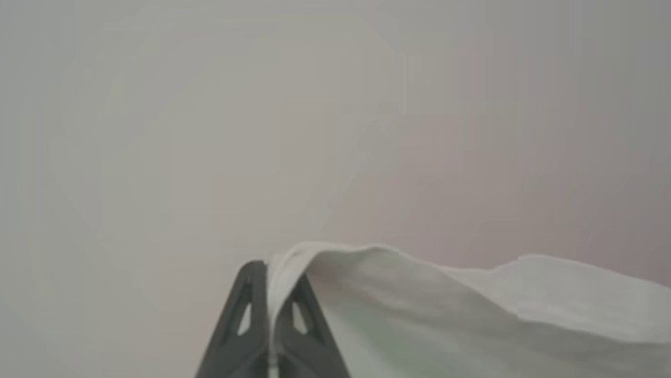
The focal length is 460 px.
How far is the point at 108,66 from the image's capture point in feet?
1.020

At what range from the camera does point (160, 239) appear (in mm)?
325

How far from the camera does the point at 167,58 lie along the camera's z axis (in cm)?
31.6

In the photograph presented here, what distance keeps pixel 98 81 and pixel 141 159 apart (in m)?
0.062

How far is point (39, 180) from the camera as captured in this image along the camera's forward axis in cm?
30.6

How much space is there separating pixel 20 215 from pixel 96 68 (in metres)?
0.121

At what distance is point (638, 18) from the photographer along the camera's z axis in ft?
1.097

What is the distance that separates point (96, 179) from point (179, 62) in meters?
0.103

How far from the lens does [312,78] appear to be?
0.326 metres

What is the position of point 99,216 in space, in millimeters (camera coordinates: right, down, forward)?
(-172, 20, 315)

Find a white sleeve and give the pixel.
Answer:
(475, 341)

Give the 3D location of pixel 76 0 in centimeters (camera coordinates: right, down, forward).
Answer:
(-17.8, -13.1, 30.4)

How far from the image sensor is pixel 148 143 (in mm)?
316

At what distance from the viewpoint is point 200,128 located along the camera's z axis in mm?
319

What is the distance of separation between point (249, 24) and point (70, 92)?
5.31 inches
